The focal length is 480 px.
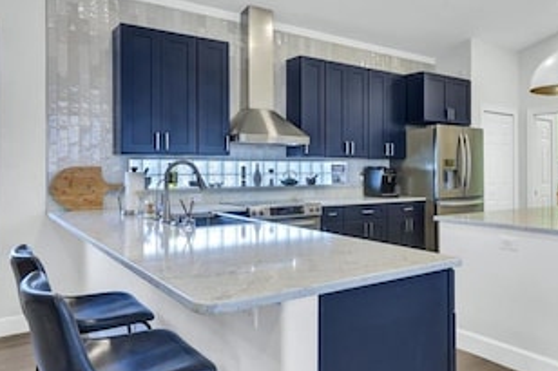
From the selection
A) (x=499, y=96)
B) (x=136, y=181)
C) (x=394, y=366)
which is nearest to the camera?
(x=394, y=366)

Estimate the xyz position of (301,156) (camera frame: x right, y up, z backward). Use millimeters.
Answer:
(288, 315, -5207)

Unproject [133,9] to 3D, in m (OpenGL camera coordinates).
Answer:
(-1.21, 1.54, -4.48)

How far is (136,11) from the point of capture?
4496 mm

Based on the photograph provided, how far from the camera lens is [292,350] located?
137cm

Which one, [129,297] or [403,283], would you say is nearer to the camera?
[403,283]

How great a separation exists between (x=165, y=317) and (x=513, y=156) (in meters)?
5.59

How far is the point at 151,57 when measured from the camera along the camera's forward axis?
4293 mm

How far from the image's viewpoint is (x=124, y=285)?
9.37ft

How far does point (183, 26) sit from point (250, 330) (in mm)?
3794

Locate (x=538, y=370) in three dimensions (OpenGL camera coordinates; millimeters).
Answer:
(1536, -1090, -2656)

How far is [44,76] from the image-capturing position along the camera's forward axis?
415 cm

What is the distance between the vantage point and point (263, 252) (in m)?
1.91

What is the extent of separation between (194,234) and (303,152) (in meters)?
2.76

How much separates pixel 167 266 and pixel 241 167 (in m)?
3.40

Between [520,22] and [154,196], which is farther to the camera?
[520,22]

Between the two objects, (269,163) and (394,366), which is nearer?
(394,366)

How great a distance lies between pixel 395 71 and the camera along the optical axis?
6.04 m

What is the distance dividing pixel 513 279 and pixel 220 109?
9.78 feet

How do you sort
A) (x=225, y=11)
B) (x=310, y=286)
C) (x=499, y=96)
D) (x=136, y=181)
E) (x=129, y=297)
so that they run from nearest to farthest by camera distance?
(x=310, y=286), (x=129, y=297), (x=136, y=181), (x=225, y=11), (x=499, y=96)

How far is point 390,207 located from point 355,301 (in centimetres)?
383

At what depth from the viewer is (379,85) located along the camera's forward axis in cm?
560

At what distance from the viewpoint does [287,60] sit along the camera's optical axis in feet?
17.2
